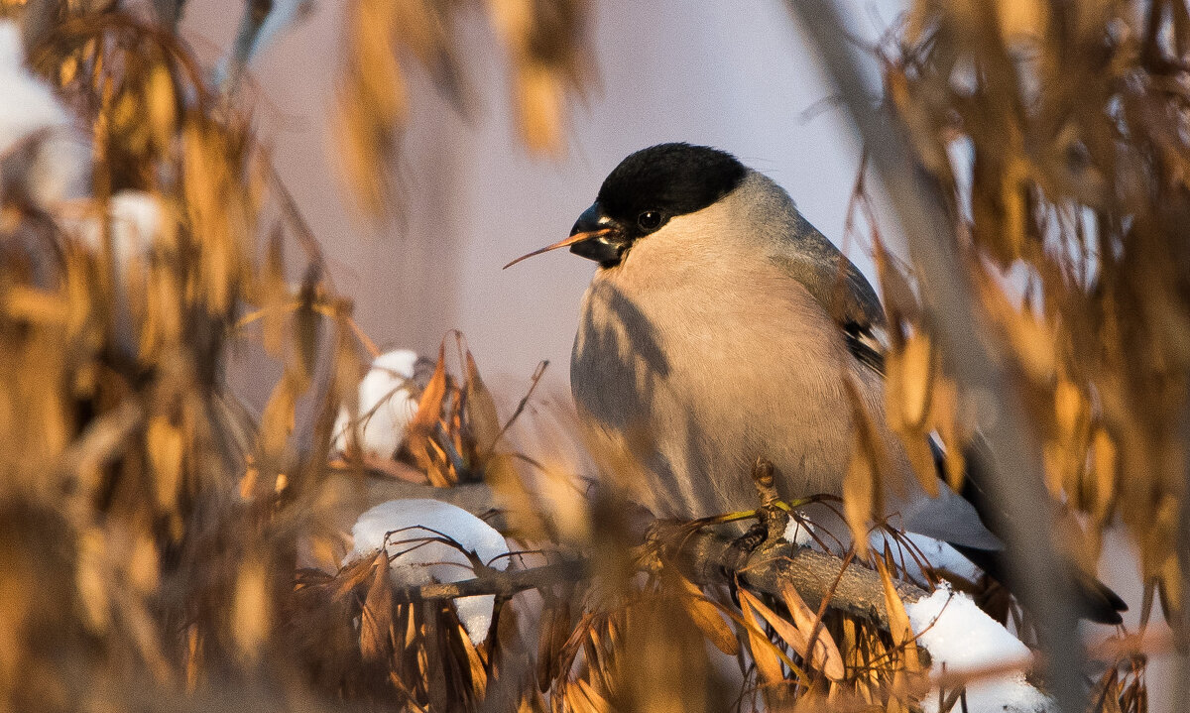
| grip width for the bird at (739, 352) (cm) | 6.3 |
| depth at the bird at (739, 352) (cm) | 26.9 |
